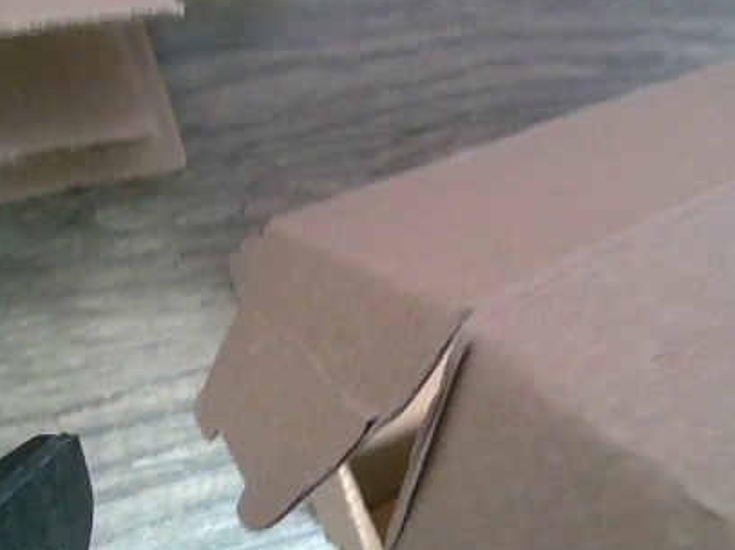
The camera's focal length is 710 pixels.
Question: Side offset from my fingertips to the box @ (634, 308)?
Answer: 4.0 centimetres to the right

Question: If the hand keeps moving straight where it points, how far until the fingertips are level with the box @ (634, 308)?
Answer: approximately 1.0 centimetres

